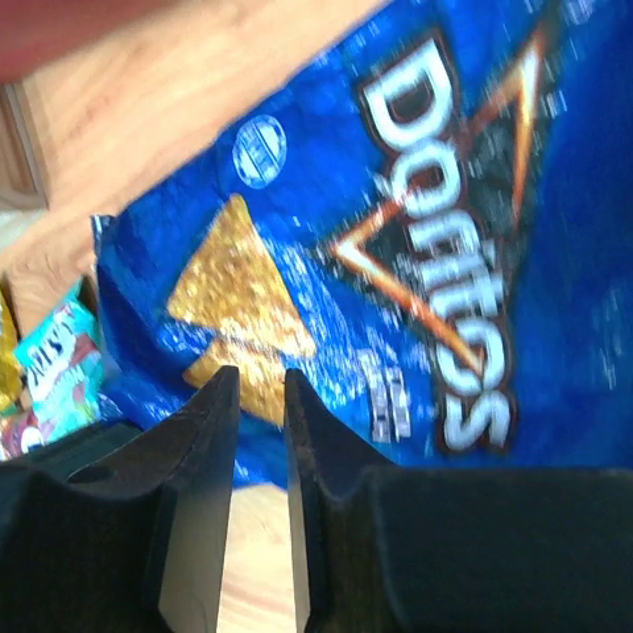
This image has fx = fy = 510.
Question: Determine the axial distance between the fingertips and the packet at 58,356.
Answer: That'd be 13.0 centimetres.

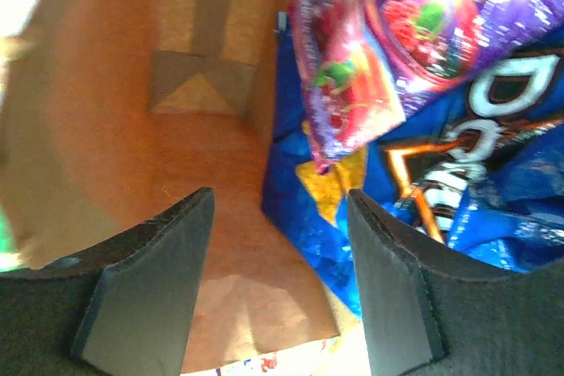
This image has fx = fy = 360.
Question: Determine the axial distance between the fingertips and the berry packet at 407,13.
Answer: That'd be 6.9 centimetres.

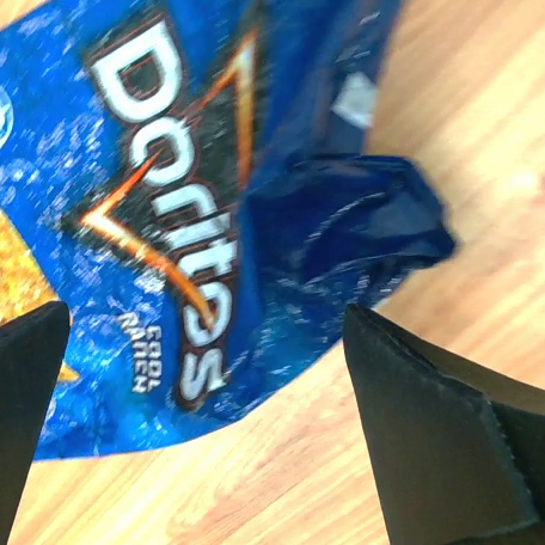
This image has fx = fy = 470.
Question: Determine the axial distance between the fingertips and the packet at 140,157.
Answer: That'd be 5.8 centimetres.

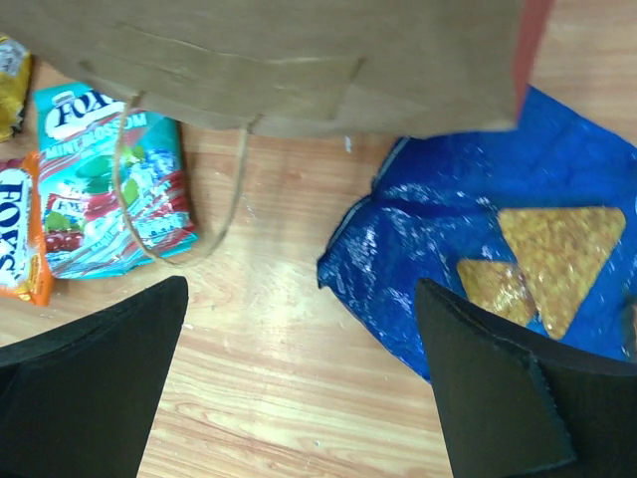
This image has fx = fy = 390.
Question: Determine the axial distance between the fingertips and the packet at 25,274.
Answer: That'd be 9.8 centimetres.

